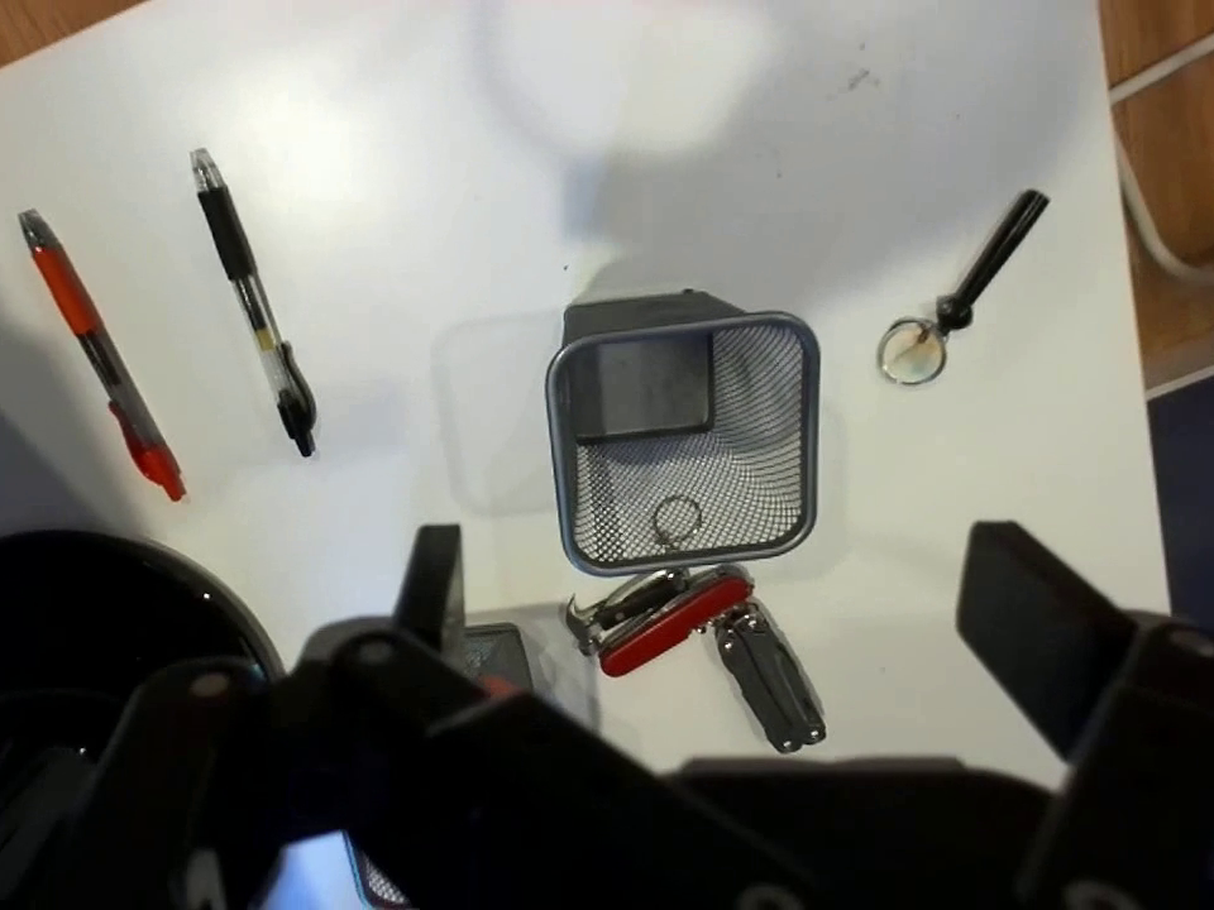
**Question:** Ignore everything else; how wide is the folded multi-tool?
**Answer:** In reality, the folded multi-tool is 3.6 cm wide.

**Question:** Any idea how far the red pocket knife @ (677, 623) is from the black pen @ (249, 293)?
**Answer:** Measured in 3D, the distance from the red pocket knife to the black pen @ (249, 293) is 26.2 cm.

**Question:** Who's closer to the camera, the red pocket knife or the black pen @ (249, 293)?
**Answer:** Of the red pocket knife and the black pen @ (249, 293), the camera is closer to the black pen.

